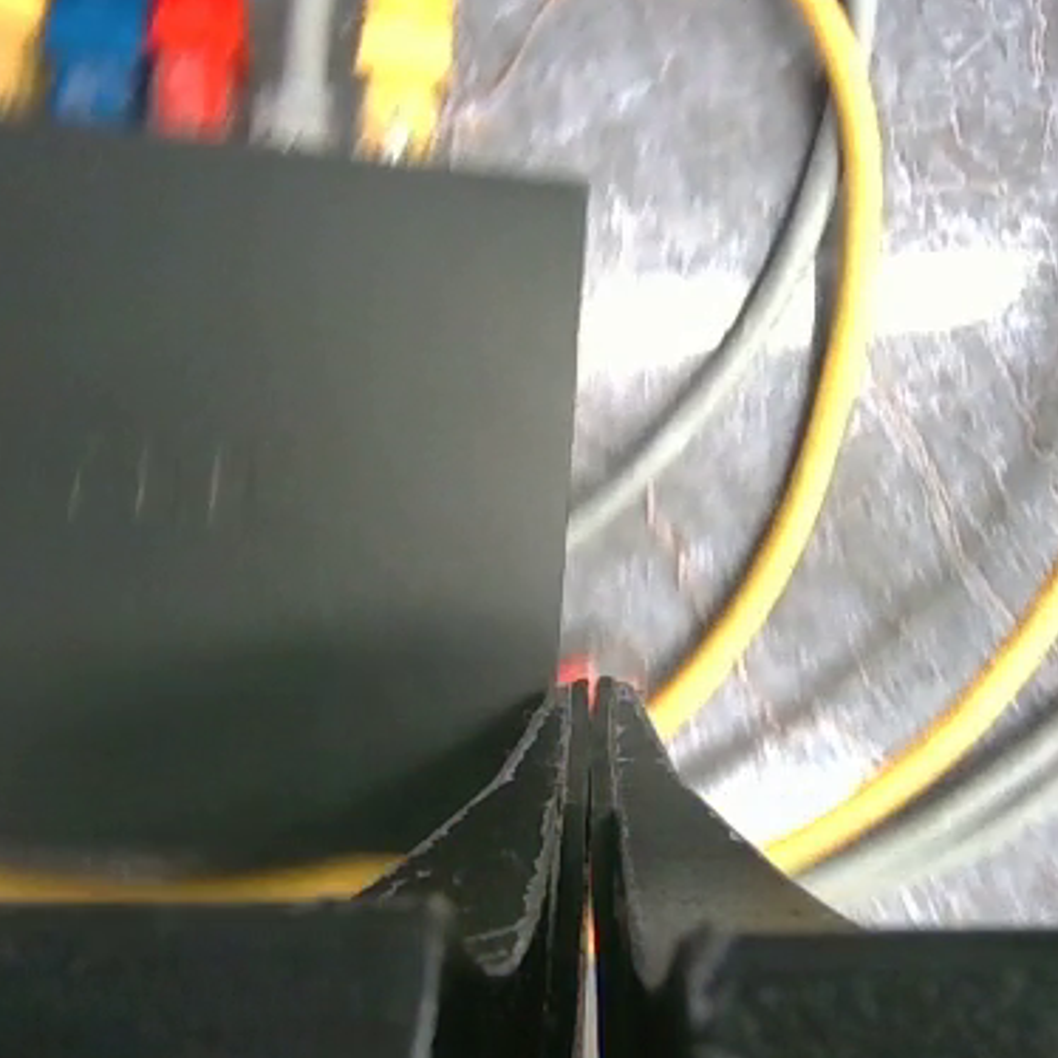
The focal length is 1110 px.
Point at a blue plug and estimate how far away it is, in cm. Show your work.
Location: (100, 4)
Opposite edges: (52, 1), (147, 11)
Size in pixels = sqrt((147 - 52)**2 + (11 - 1)**2) = 96 px
True size ~ 1.3 cm
Depth = focal length * true size / size in pixels = 1110 * 1.3 / 96 = 15.0 cm
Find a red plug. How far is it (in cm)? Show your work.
Location: (196, 32)
Opposite edges: (154, 15), (244, 15)
Size in pixels = 244 - 154 = 90 px
True size ~ 1.3 cm
Depth = focal length * true size / size in pixels = 1110 * 1.3 / 90 = 16.0 cm
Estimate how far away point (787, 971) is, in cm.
3.2
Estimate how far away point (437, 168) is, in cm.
15.4
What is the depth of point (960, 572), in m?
0.206
